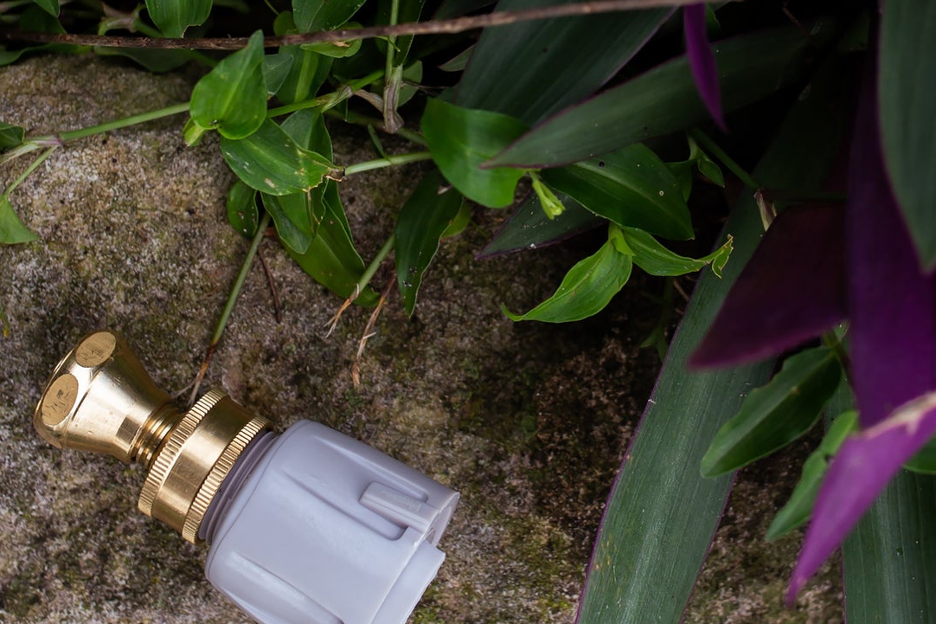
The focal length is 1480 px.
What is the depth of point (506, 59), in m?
0.325
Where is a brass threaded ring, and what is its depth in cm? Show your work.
Location: (221, 474)
Edges: (182, 534), (259, 415)
Span in pixels = √((259 − 182)² + (534 − 415)²) = 142 px
Real span ≈ 3.4 cm
Depth = focal length × real span ÷ span in pixels = 1480 × 3.4 ÷ 142 = 35.4 cm
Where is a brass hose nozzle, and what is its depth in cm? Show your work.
Location: (144, 429)
Edges: (54, 371), (225, 477)
Span in pixels = √((225 − 54)² + (477 − 371)²) = 201 px
Real span ≈ 4.8 cm
Depth = focal length × real span ÷ span in pixels = 1480 × 4.8 ÷ 201 = 35.3 cm
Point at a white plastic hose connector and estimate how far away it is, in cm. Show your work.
Location: (327, 543)
Edges: (237, 466), (407, 615)
Span in pixels = √((407 − 237)² + (615 − 466)²) = 226 px
Real span ≈ 5.4 cm
Depth = focal length × real span ÷ span in pixels = 1480 × 5.4 ÷ 226 = 35.4 cm
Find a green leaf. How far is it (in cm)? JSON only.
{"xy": [674, 477], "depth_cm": 34.5}
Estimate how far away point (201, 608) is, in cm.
39.8
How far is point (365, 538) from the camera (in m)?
0.344
